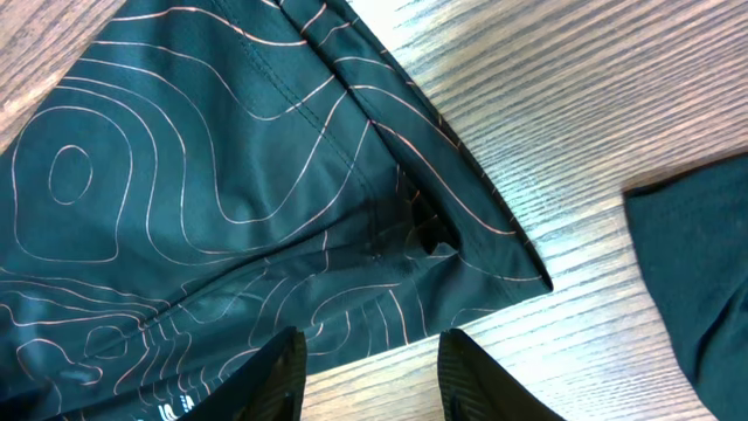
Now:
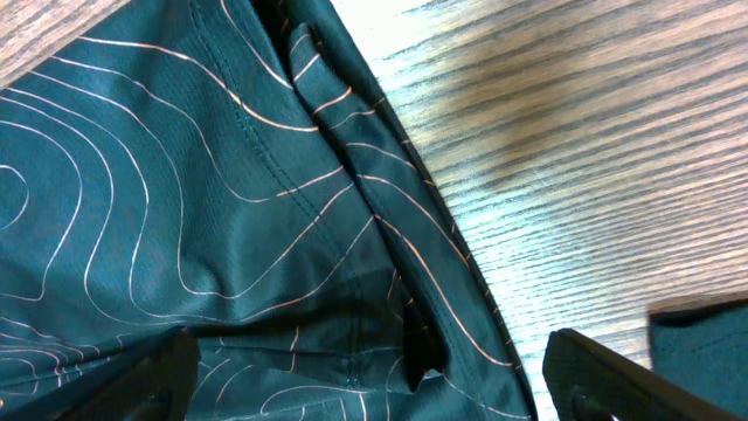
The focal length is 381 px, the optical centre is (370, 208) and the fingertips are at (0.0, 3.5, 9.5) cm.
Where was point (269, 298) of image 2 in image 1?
[299, 215]
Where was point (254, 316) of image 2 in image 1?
[290, 235]
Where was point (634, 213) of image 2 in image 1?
[596, 99]
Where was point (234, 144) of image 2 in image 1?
[244, 70]
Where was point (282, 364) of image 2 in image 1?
[319, 266]
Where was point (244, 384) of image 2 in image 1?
[294, 305]
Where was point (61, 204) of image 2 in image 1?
[118, 169]
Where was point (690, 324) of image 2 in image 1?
[655, 191]
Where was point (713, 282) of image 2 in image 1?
[672, 154]
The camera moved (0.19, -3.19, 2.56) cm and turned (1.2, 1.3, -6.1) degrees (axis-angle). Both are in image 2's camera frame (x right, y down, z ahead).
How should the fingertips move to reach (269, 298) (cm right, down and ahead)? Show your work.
Match in image 1: (299, 215)
Lens distortion: small
With the camera's turn undone = (299, 215) rotated by (-1.2, -1.3, 6.1) degrees = (289, 215)
Disparity in y = 215 - 298 = -83 px
Pixels from centre = 215 - 208 = 7 px
Depth = (focal length * move down - pixels from centre * move ahead) / disparity = (381 * (-3.19) - 7 * 2.56) / (-83) = (-1215.39 - 17.92) / (-83) = -1233.31 / (-83) = 14.9 cm
Right of the camera = (x - centre x) * depth / focal length = (269 - 370) * 14.9 / 381 = -3.9 cm
Down from the camera = (y - centre y) * depth / focal length = (298 - 208) * 14.9 / 381 = 3.5 cm
Offset = (right, down, depth) - fingertips = (-3.9, 3.5, 14.9) - (0.0, 3.5, 9.5) = (-3.9, 0.0, 5.4) cm
Between the fingers? no
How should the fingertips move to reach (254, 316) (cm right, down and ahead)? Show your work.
Match in image 1: (290, 235)
Lens distortion: small
With the camera's turn undone = (290, 235) rotated by (-1.2, -1.3, 6.1) degrees = (278, 234)
Disparity in y = 234 - 316 = -82 px
Pixels from centre = 234 - 208 = 26 px
Depth = (focal length * move down - pixels from centre * move ahead) / disparity = (381 * (-3.19) - 26 * 2.56) / (-82) = (-1215.39 - 66.56) / (-82) = -1281.95 / (-82) = 15.6 cm
Right of the camera = (x - centre x) * depth / focal length = (254 - 370) * 15.6 / 381 = -4.7 cm
Down from the camera = (y - centre y) * depth / focal length = (316 - 208) * 15.6 / 381 = 4.4 cm
Offset = (right, down, depth) - fingertips = (-4.7, 4.4, 15.6) - (0.0, 3.5, 9.5) = (-4.7, 0.9, 6.1) cm
Between the fingers? no
